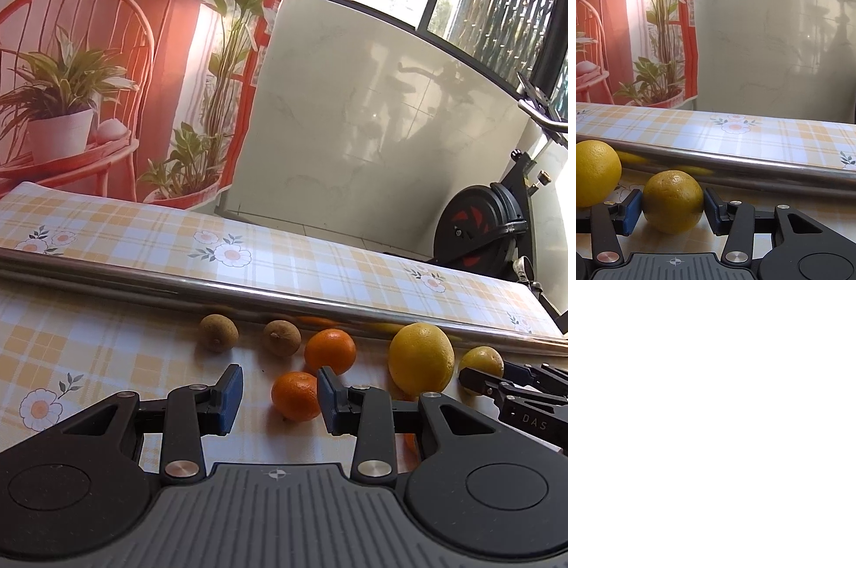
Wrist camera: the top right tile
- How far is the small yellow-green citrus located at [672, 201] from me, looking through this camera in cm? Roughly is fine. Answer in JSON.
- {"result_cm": 12}
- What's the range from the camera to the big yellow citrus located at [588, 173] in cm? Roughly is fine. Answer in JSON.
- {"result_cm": 15}
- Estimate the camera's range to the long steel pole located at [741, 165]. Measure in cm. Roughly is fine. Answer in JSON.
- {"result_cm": 18}
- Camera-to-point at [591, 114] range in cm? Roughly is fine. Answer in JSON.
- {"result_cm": 33}
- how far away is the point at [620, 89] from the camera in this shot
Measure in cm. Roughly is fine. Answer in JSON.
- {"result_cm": 81}
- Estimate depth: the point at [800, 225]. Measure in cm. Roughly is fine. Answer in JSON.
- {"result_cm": 8}
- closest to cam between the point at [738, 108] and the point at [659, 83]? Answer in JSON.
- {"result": "point at [659, 83]"}
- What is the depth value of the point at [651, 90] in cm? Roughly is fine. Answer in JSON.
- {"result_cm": 92}
